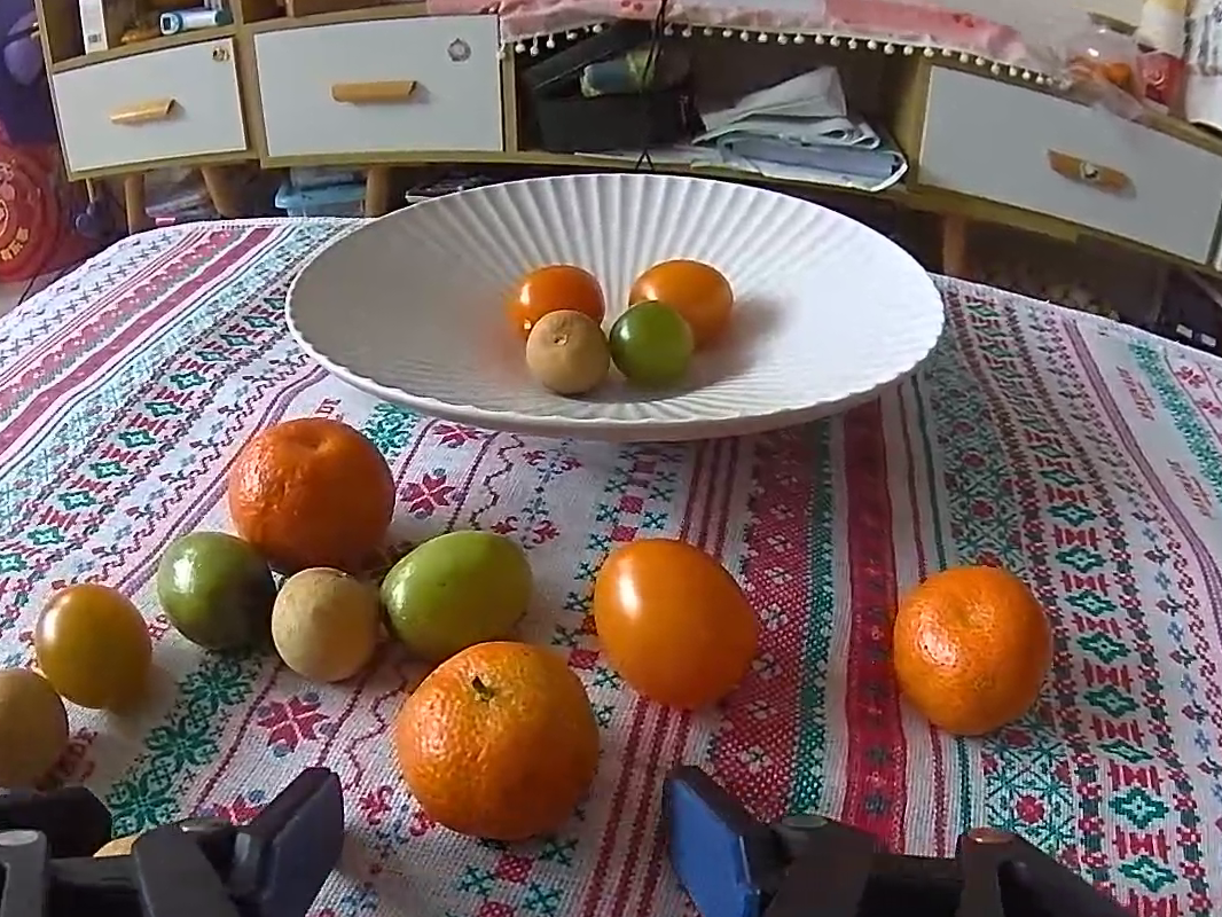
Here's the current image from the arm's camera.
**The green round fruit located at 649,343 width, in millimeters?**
I'd say 26 millimeters.

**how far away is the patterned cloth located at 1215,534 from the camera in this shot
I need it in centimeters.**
The camera is 21.0 centimeters from the patterned cloth located at 1215,534.

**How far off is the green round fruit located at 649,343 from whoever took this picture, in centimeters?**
Approximately 25.2 centimeters.

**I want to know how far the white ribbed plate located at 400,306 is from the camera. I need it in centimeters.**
Roughly 28.3 centimeters from the viewpoint.

